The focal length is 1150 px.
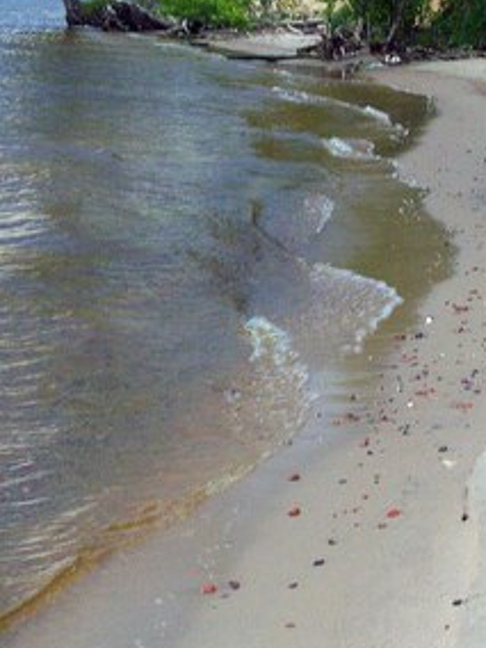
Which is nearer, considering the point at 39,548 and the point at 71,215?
the point at 39,548

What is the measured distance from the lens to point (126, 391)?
7602mm

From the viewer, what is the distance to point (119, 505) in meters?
5.96

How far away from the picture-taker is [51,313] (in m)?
9.33

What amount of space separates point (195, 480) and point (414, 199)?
8.03m

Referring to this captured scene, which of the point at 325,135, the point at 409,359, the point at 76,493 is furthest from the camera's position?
the point at 325,135

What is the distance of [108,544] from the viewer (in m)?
5.55

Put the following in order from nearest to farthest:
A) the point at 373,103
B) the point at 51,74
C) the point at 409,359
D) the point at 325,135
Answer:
1. the point at 409,359
2. the point at 325,135
3. the point at 373,103
4. the point at 51,74

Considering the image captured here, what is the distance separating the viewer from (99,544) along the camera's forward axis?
5549 millimetres

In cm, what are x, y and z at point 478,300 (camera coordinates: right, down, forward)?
(186, -19, 905)

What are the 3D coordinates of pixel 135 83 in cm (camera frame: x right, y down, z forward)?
(-281, -628, 2963)

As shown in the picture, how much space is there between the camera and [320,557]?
5241mm

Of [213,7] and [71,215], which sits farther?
[213,7]

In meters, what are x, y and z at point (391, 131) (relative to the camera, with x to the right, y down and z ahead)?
(2.62, -3.40, 20.00)

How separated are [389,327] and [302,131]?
485 inches

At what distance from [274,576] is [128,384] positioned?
2.84 m

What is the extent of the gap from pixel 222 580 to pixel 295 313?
4367 millimetres

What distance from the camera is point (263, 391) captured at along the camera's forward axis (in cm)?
758

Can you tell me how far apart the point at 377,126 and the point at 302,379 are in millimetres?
13772

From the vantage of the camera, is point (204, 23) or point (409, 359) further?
point (204, 23)

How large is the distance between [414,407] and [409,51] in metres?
29.4

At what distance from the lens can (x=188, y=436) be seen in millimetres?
6875

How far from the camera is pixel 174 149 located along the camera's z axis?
1851 centimetres
